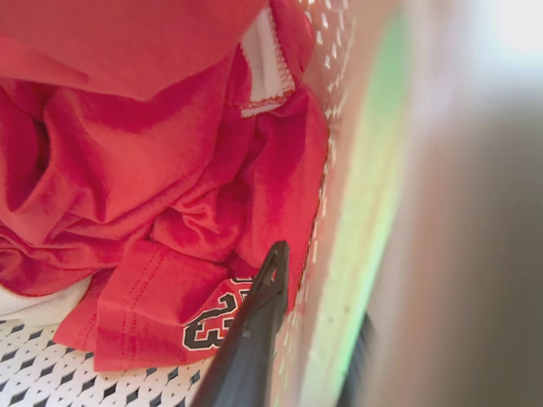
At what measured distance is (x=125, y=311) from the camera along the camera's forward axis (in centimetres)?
12.8

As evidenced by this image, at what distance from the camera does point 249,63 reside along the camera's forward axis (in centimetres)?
11.2

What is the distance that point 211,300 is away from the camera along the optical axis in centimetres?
13.9

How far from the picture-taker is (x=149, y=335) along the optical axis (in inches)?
5.18

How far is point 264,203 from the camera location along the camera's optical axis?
0.436 feet

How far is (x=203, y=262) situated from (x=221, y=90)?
0.08 metres

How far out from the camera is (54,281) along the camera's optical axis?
0.435ft

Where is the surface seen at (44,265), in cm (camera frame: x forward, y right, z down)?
(13.3, -10.4, 2.9)

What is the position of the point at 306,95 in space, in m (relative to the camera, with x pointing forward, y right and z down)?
(0.124, 0.016, -0.050)

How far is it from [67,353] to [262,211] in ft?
0.37

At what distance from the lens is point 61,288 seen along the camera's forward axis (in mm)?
132

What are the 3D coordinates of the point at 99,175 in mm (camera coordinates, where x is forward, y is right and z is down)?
(119, -70, -12)

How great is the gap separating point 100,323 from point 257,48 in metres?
0.14

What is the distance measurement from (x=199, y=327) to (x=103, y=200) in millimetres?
73

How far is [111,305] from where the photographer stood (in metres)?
0.13

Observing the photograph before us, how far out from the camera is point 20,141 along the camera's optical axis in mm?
102

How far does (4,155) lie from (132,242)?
5.7 cm

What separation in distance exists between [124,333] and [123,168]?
0.07m
